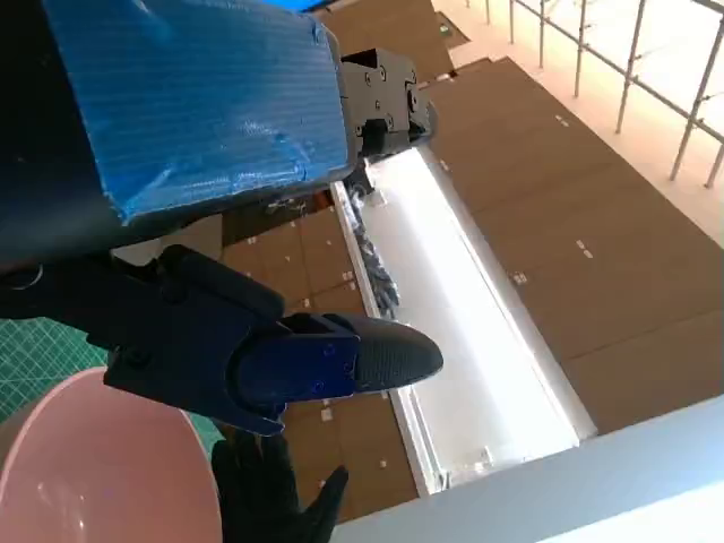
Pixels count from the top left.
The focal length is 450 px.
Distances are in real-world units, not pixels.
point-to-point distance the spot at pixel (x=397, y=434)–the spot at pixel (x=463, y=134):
2.07 m
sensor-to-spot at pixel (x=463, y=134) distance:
2.97 m
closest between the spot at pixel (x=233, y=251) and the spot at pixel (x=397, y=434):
the spot at pixel (x=397, y=434)
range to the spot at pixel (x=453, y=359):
2.13 m
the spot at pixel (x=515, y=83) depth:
3.16 m
